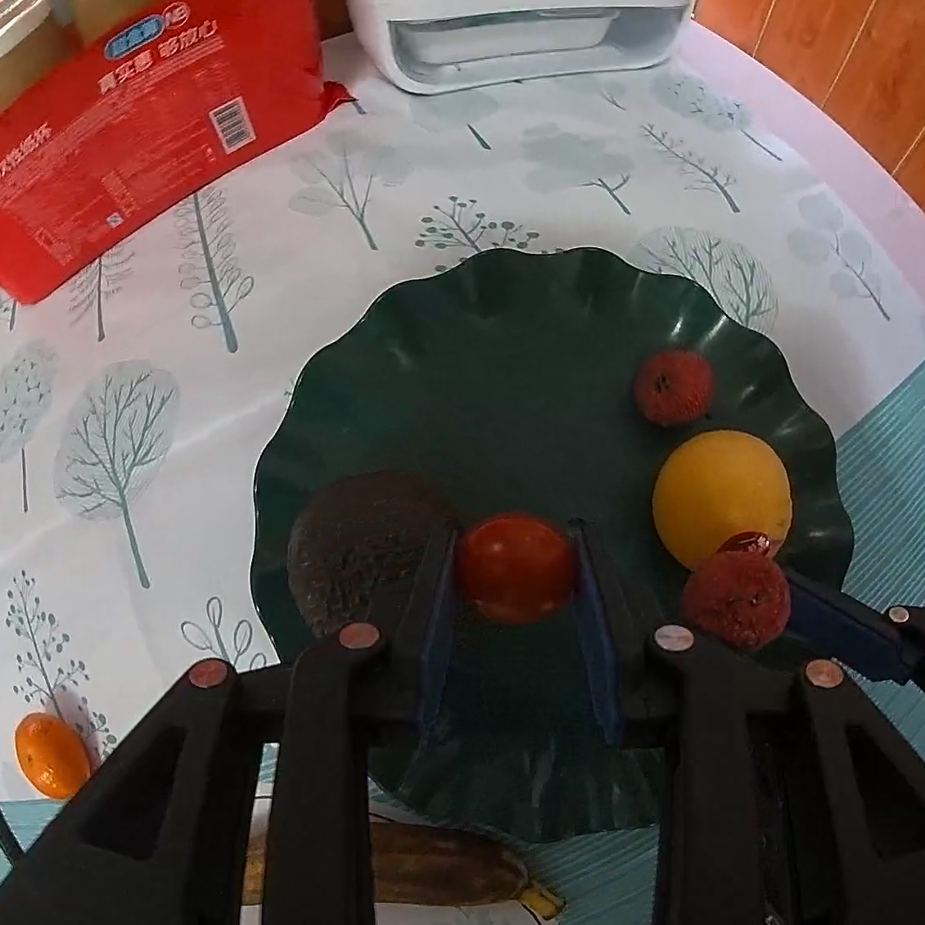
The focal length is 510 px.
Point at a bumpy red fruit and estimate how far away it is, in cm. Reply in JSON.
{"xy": [673, 385], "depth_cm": 19.4}
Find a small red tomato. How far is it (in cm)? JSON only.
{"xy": [517, 567], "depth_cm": 10.7}
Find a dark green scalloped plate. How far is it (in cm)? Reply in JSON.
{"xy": [495, 369], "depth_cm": 21.5}
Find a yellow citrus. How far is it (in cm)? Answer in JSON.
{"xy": [722, 500], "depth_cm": 15.6}
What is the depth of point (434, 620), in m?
0.085
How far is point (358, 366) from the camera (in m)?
0.201
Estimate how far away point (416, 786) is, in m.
0.140
